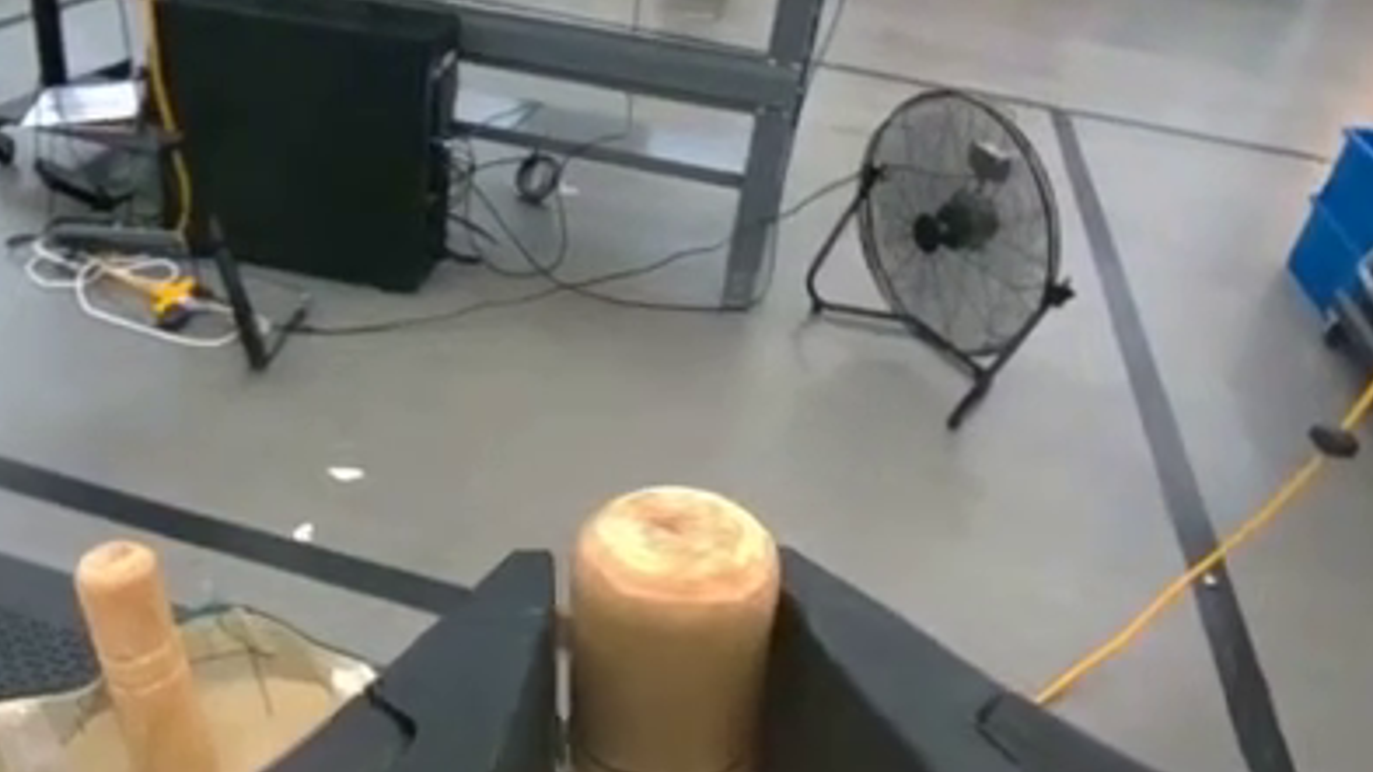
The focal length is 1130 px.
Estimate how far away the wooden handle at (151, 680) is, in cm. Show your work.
Actual span ≈ 1.7 cm
Endpoints: (108, 694), (191, 668)
Apparent span = √((191 − 108)² + (694 − 668)²) = 87 px
Distance from the camera = focal length × actual span ÷ apparent span = 1130 × 1.7 ÷ 87 = 22.1 cm
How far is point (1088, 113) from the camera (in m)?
4.20
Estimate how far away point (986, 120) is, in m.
2.22
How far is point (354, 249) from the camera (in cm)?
248.3
